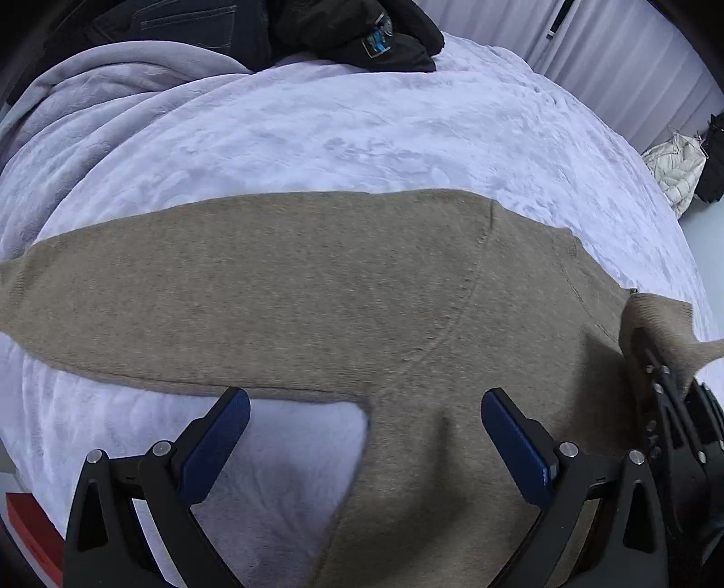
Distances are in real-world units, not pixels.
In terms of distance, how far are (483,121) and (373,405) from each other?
0.372m

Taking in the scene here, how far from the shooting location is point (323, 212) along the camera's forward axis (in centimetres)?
18.4

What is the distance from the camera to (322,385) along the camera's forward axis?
0.137 metres

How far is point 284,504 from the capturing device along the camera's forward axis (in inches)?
4.15

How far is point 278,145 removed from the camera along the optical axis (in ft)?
0.688

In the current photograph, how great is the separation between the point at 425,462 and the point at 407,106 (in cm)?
37.2

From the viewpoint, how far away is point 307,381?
0.445ft

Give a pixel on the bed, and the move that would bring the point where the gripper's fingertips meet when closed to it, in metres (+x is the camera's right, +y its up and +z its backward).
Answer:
(362, 136), offset (-0.001, 0.204, -0.107)

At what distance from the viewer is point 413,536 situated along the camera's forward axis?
4.09 inches

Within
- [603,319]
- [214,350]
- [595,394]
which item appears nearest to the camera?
[214,350]

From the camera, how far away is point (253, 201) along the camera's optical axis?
17.8 centimetres

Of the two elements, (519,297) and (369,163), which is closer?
(519,297)

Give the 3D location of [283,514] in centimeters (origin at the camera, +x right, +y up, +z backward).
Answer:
(-3.9, -9.9, -10.3)

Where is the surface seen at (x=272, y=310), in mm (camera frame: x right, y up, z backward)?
(-50, -1, -148)

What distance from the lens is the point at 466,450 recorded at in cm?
13.1

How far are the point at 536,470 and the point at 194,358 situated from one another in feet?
0.512

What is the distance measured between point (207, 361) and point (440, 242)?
0.163 meters

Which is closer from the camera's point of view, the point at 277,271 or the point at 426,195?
the point at 277,271
